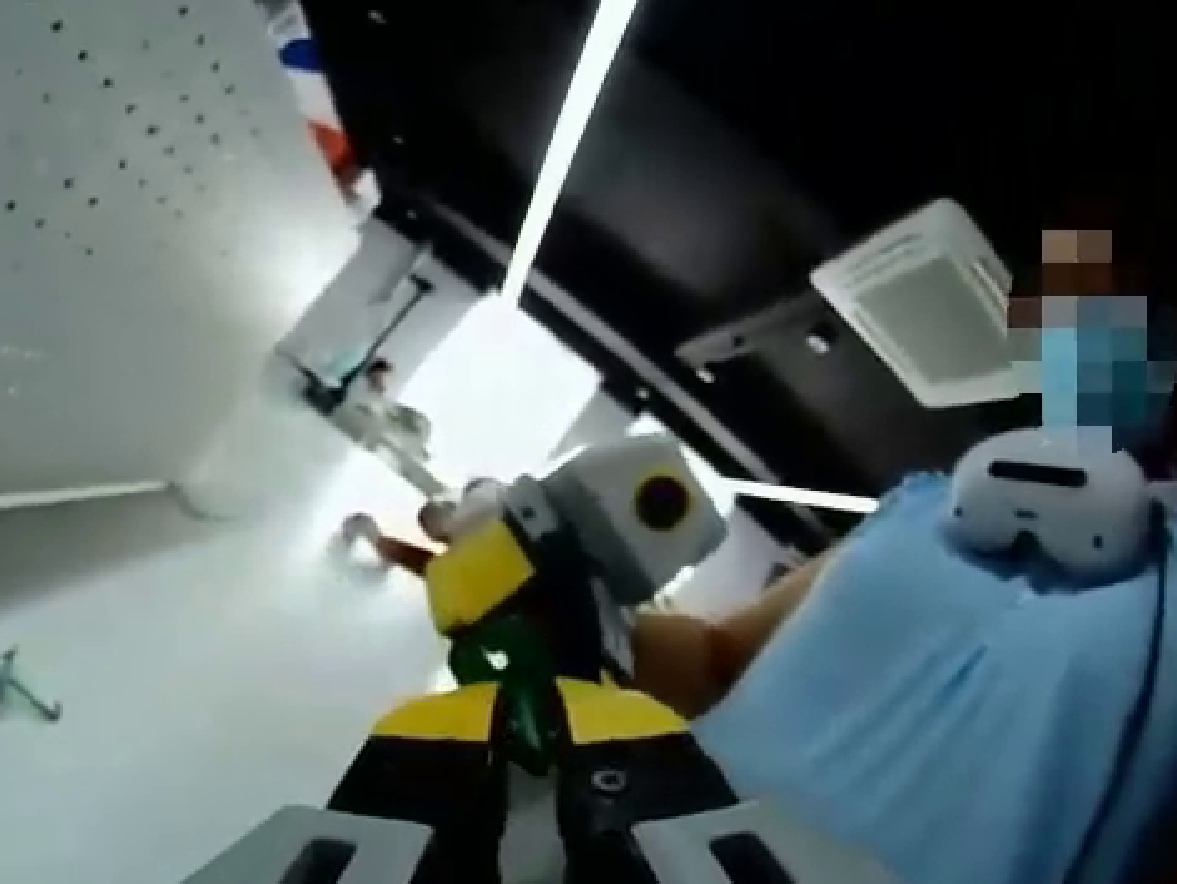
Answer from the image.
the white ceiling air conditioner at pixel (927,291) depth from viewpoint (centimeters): 158.1
